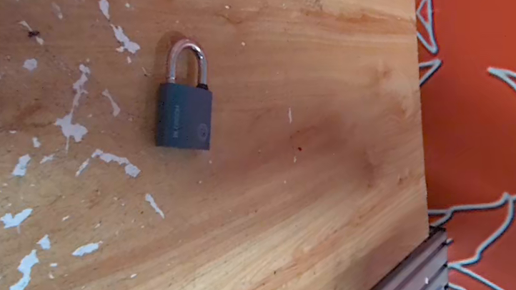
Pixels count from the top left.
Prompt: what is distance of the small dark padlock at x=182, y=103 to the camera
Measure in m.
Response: About 0.280 m from the camera.

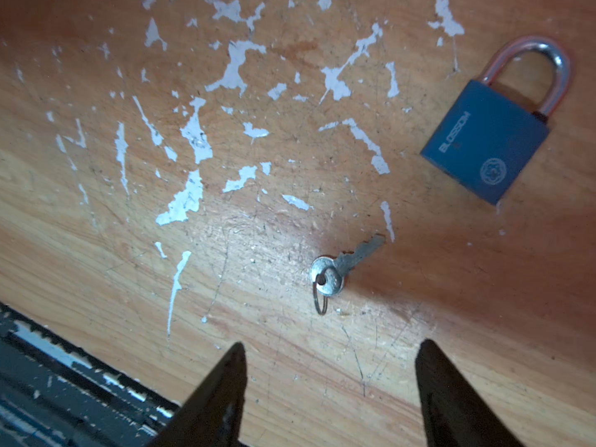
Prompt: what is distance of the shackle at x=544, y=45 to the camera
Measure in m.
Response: About 0.113 m from the camera.

